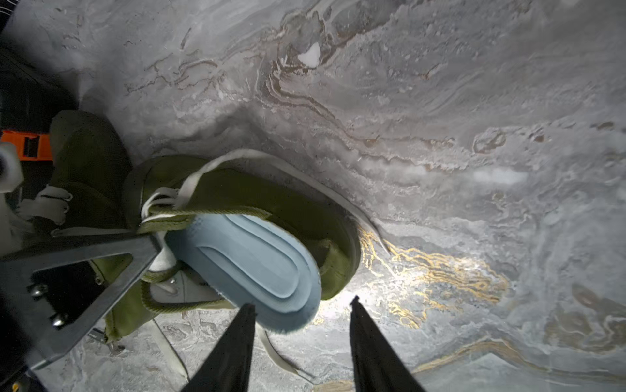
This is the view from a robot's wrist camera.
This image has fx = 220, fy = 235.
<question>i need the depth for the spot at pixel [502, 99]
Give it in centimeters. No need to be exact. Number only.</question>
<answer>16</answer>
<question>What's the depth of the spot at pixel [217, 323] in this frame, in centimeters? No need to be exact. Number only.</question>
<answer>28</answer>
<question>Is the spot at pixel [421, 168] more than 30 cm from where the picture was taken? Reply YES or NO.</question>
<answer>NO</answer>
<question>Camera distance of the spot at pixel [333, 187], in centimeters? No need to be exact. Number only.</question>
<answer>21</answer>
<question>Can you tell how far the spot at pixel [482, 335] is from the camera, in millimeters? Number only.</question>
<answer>187</answer>
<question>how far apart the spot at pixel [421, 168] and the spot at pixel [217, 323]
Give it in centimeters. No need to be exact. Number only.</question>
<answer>29</answer>
